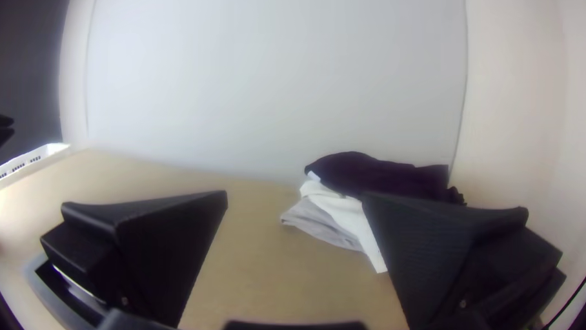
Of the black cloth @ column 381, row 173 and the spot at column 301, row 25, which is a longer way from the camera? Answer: The spot at column 301, row 25 is further away.
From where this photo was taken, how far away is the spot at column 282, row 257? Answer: The depth is 331 mm.
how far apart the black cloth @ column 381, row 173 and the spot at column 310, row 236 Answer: I'd say 174 mm.
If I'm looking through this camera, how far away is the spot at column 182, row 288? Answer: Close to 69 mm.
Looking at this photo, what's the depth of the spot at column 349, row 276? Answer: It's 293 mm away.
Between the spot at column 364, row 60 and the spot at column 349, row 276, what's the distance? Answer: About 602 mm, straight-line.
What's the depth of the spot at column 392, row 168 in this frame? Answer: Around 394 mm.
